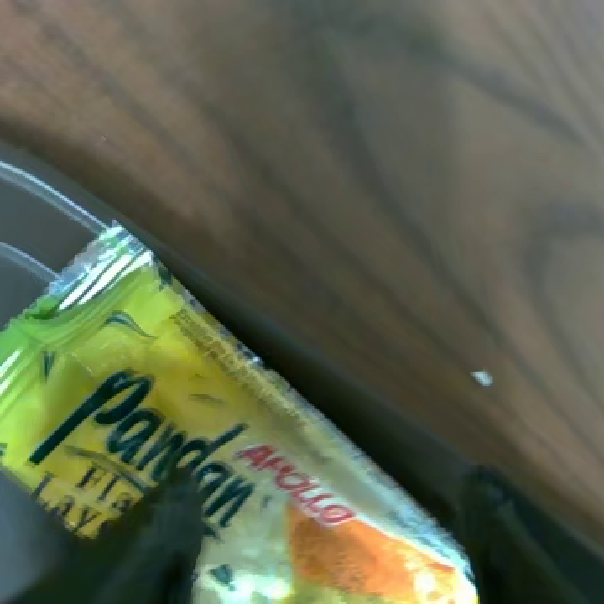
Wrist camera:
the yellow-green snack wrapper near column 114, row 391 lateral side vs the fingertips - left
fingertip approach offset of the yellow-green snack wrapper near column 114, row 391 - 1.0 centimetres
